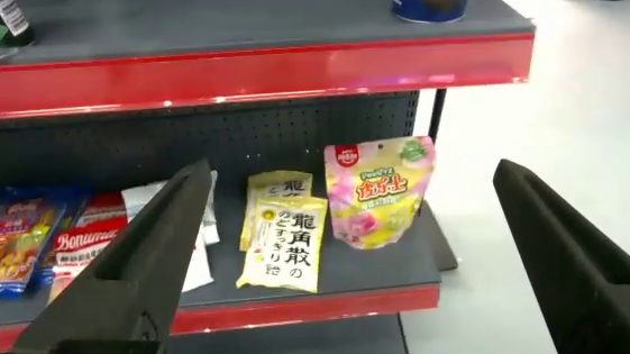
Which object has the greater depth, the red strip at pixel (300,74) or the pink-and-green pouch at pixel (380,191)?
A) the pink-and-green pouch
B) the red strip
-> A)
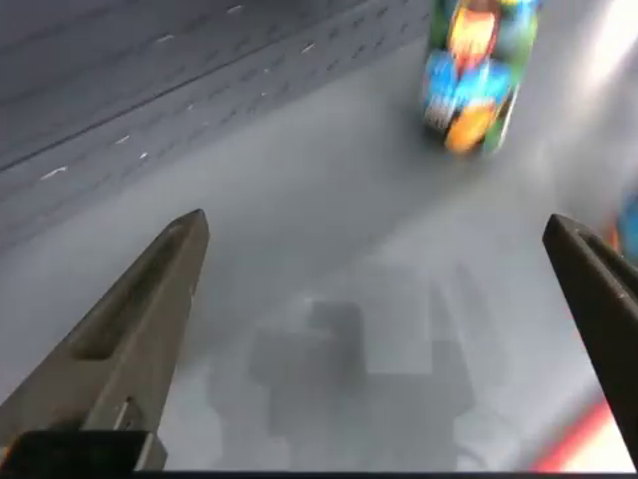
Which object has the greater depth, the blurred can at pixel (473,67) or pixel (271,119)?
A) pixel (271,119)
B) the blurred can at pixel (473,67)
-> A)
